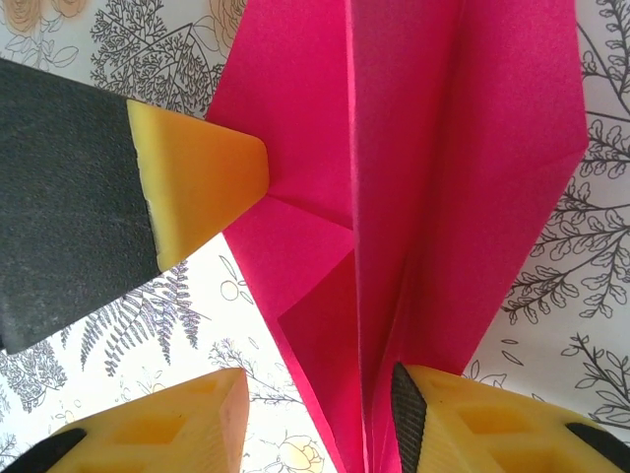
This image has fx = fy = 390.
What's the depth to the surface at (420, 310)?
Around 9 centimeters.

distance camera the surface at (464, 67)
Around 8 centimeters.

Work out how far the surface at (464, 67) is from the surface at (420, 310).
Around 6 centimeters.

Is the surface at (95, 374) less than 25 centimeters away from where the picture was taken?
Yes.

Let me know whether the surface at (44, 192) is farther from the camera than 4 centimeters.
Yes.

Work out how far the surface at (180, 109) is from the camera's viewpoint.
Around 15 centimeters.

What distance separates the surface at (499, 254) from the camera?
Around 8 centimeters.

